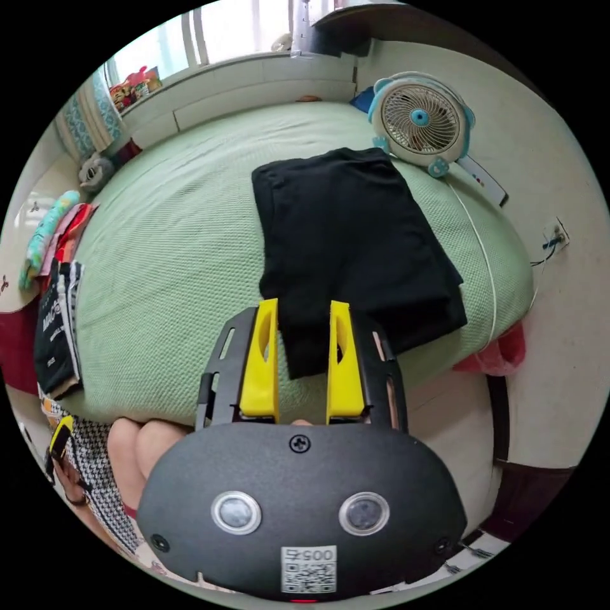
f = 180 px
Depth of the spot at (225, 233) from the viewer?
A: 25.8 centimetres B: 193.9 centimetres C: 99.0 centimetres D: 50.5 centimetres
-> A: 25.8 centimetres
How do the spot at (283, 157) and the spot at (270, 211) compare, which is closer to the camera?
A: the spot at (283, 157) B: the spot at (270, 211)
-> B: the spot at (270, 211)
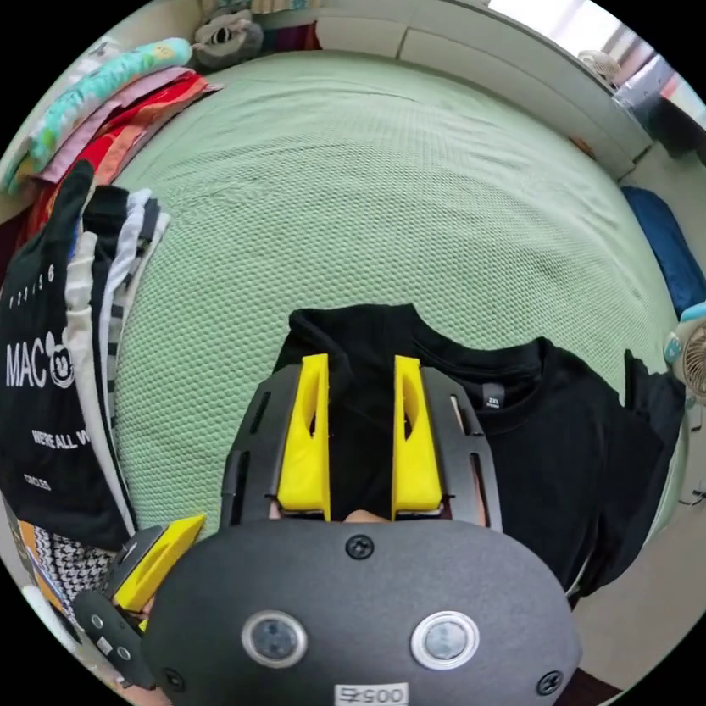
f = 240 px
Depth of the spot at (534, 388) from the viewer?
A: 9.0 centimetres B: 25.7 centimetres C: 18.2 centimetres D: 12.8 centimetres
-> C: 18.2 centimetres
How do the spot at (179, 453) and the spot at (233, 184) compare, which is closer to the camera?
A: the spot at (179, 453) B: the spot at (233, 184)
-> A: the spot at (179, 453)
